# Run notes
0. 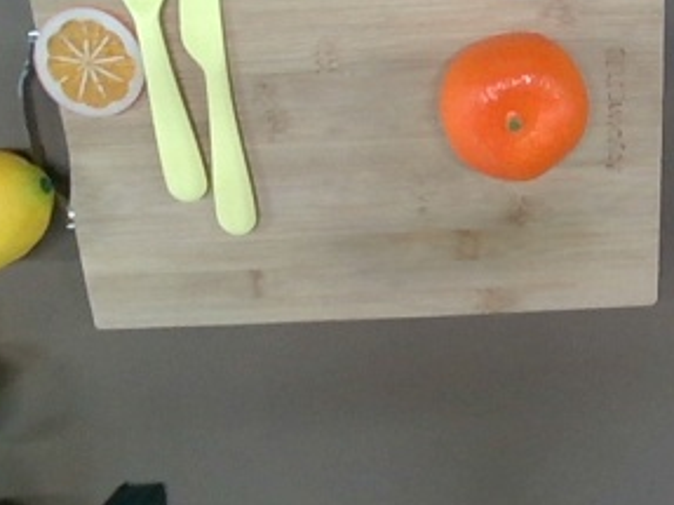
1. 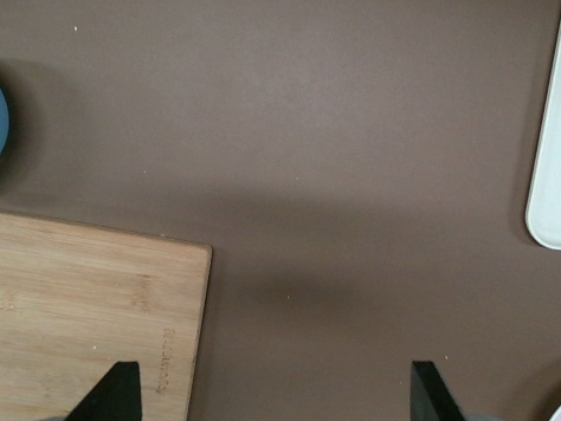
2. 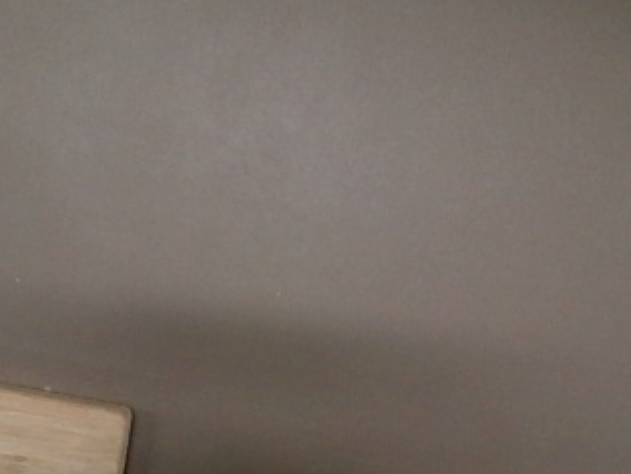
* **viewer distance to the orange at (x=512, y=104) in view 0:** 42.2 cm
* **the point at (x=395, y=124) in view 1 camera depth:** 43.2 cm
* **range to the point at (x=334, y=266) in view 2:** 44.0 cm
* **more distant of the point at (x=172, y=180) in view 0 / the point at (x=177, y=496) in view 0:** the point at (x=177, y=496) in view 0
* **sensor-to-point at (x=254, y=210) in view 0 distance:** 51.9 cm
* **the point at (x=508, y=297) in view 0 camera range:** 52.6 cm
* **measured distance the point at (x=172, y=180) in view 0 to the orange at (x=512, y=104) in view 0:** 19.6 cm
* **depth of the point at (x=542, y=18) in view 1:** 41.5 cm
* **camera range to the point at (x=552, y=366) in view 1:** 46.7 cm
